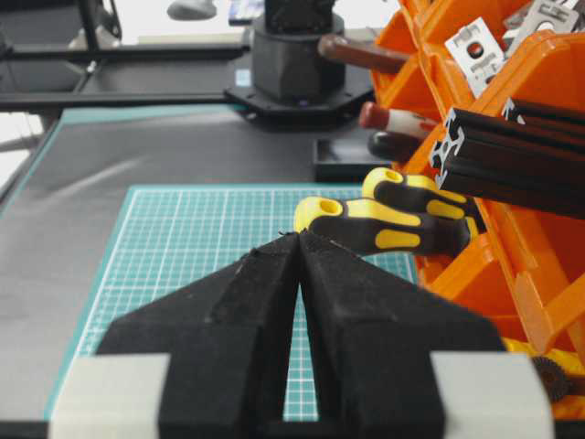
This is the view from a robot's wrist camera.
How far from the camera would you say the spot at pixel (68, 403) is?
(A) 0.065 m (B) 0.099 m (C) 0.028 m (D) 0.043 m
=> A
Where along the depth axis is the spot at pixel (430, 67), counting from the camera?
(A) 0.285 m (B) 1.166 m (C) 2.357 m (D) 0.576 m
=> A
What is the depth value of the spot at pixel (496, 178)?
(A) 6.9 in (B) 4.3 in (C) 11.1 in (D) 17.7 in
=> A
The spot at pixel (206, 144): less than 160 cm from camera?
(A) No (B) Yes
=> B
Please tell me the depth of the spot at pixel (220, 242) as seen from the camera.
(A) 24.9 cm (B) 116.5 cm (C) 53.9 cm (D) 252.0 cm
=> C
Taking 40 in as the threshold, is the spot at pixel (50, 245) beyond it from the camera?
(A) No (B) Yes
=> A
